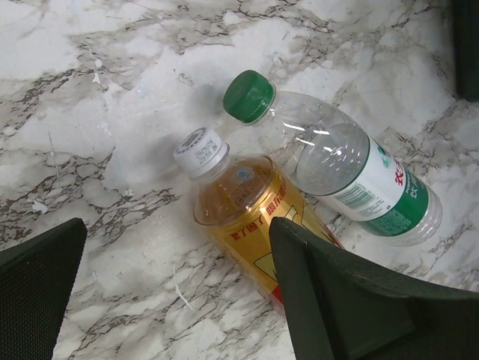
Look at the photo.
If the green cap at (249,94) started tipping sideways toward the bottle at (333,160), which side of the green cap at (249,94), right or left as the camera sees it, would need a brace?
right
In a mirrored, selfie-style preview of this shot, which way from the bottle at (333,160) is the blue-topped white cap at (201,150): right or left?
right
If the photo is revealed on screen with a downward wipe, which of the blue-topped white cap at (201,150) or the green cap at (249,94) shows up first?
the green cap
